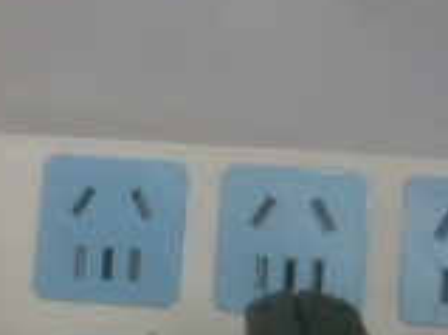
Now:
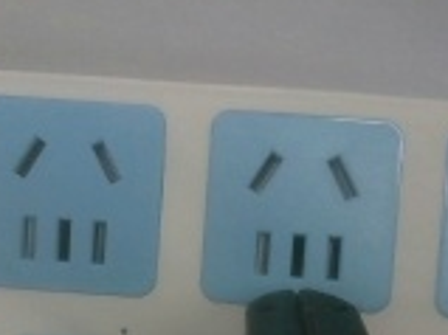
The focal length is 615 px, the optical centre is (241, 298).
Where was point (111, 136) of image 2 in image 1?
[145, 185]
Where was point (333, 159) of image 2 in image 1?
[316, 201]
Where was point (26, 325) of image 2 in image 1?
[76, 330]
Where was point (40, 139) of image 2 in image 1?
[91, 187]
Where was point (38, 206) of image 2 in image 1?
[87, 238]
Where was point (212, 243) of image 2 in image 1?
[222, 266]
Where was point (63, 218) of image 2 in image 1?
[107, 246]
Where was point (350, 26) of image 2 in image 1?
[332, 105]
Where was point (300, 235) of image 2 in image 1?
[290, 259]
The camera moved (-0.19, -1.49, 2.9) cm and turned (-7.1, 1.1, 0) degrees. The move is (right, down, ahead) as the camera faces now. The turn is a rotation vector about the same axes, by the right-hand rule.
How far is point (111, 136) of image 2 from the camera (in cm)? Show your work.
In image 1: (145, 185)
Lens distortion: small
Corrected for the turn = (145, 185) rotated by (7.1, -1.1, 0) degrees = (130, 103)
Parallax in y = 103 − 136 = -33 px
Pixels from centre = 103 − 298 = -195 px
Depth = (focal length × move down − pixels from centre × move ahead) ÷ parallax = (615 × (-1.49) − (-195) × 2.9) ÷ (-33) = (-916.35 − (-565.5)) ÷ (-33) = -350.85 ÷ (-33) = 10.6 cm
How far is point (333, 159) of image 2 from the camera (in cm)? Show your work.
In image 1: (316, 201)
Lens distortion: small
Corrected for the turn = (316, 201) rotated by (7.1, -1.1, 0) degrees = (306, 121)
Parallax in y = 121 − 159 = -38 px
Pixels from centre = 121 − 298 = -177 px
Depth = (focal length × move down − pixels from centre × move ahead) ÷ parallax = (615 × (-1.49) − (-177) × 2.9) ÷ (-38) = (-916.35 − (-513.3)) ÷ (-38) = -403.05 ÷ (-38) = 10.6 cm
